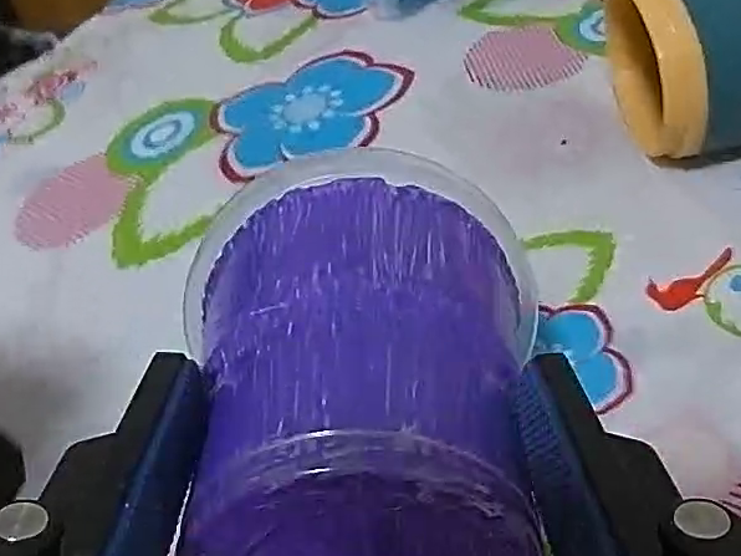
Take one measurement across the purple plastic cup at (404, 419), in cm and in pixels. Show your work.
Physical size ≈ 4.4 cm
Edge pixels: (208, 419), (514, 419)
Size in pixels = 514 − 208 = 306 px
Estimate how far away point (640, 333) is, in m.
0.193
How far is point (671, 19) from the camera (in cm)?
21.5
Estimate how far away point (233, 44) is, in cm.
39.2
